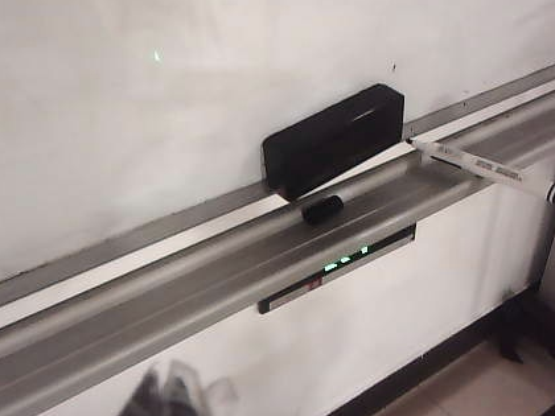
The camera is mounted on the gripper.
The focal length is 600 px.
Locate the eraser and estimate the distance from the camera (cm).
(x=333, y=141), 48.2 cm
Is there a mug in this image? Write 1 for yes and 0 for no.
0
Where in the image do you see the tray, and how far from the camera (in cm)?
(x=180, y=292), 44.3 cm
